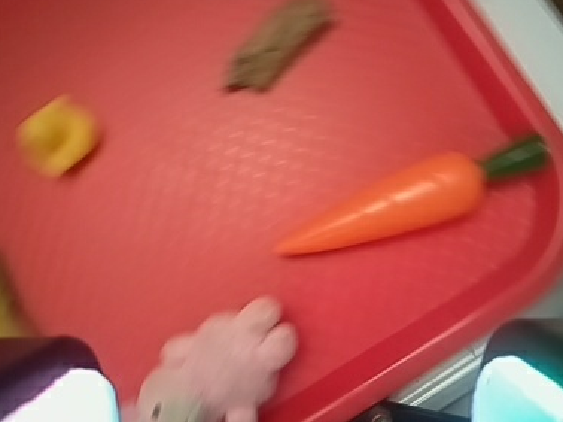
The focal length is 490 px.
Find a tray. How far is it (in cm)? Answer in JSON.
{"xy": [480, 72], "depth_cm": 23.4}
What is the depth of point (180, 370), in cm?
20.6
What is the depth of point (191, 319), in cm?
23.3
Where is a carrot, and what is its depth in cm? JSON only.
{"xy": [398, 200], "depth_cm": 21.5}
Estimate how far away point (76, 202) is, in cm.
24.3
